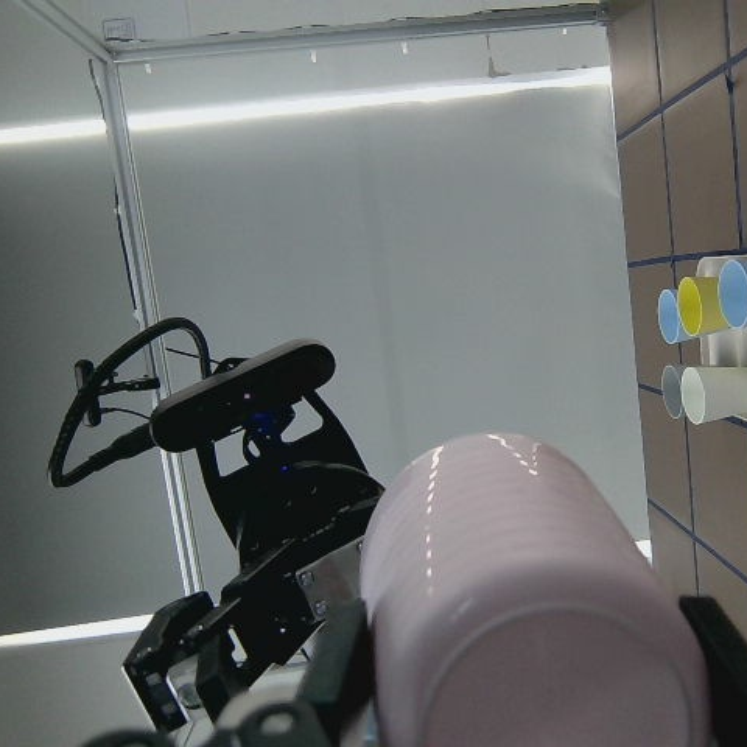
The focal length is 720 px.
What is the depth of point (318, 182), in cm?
211.5
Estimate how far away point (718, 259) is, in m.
1.003
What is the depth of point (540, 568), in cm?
11.5
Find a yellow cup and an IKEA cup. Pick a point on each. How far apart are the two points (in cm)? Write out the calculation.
Yellow cup: pixel (701, 312), depth ≈ 90.7 cm
IKEA cup: pixel (718, 392), depth ≈ 93.3 cm
Offset across the image ≈ 10.7 cm
Depth offset = 93.3 − 90.7 = 2.6 cm
Straight-line distance = √(offset across the image² + depth offset²) = √(10.7² + 2.6²) = 11.0 cm
